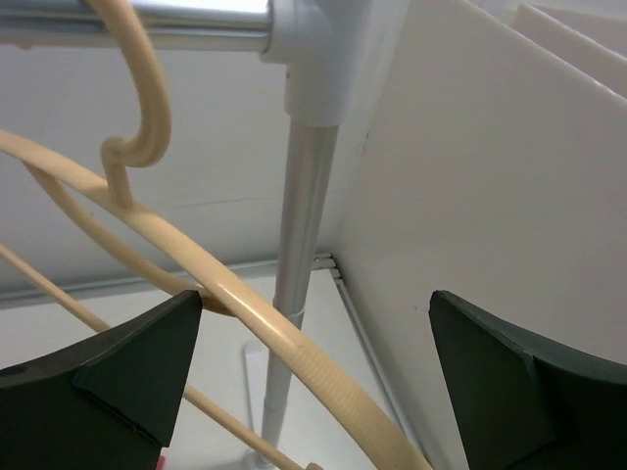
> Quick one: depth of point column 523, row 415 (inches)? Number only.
3.2
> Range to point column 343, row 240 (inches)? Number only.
32.6
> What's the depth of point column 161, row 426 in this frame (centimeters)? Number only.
11.1
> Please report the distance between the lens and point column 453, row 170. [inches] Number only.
20.2
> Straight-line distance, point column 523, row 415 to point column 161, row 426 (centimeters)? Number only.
9.6
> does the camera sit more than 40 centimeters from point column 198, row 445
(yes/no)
Yes
